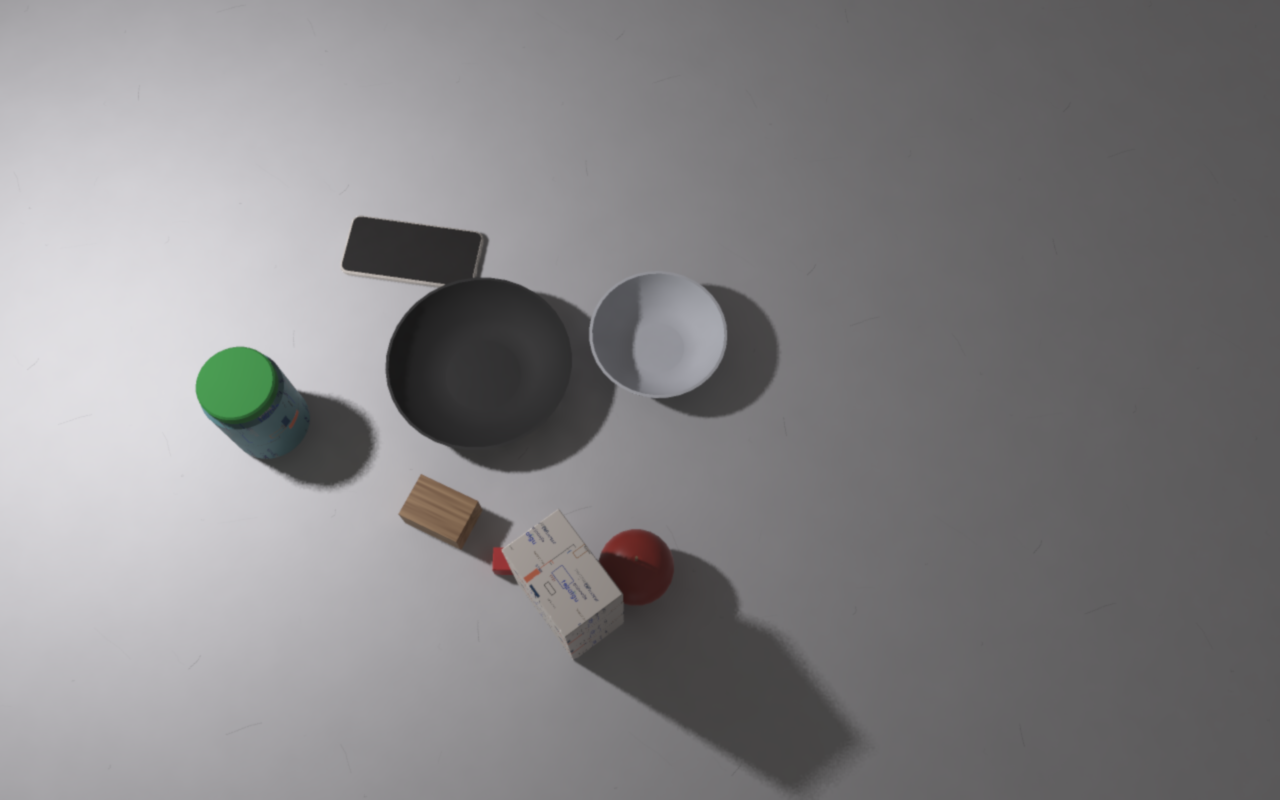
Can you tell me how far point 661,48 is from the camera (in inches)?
53.09

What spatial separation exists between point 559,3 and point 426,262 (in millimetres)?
380

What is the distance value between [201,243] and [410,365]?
11.41 inches

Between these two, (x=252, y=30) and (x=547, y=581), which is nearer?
(x=547, y=581)

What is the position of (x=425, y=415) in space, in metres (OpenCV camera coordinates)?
(-0.222, 0.016, 1.166)

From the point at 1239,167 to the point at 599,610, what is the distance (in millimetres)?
915

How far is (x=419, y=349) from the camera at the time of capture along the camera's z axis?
1195 millimetres

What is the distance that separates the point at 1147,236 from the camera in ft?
4.159

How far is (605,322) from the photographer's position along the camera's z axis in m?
1.200

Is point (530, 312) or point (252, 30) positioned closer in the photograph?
point (530, 312)

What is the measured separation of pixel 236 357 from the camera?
1.078 meters

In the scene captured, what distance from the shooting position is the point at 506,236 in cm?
126.0

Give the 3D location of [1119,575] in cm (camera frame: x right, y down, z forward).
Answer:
(48.2, 17.6, 113.5)

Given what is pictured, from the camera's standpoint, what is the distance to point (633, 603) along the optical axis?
1.081 m

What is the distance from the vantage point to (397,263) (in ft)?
4.063

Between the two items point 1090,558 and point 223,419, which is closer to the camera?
point 223,419

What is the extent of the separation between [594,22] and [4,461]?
32.17 inches
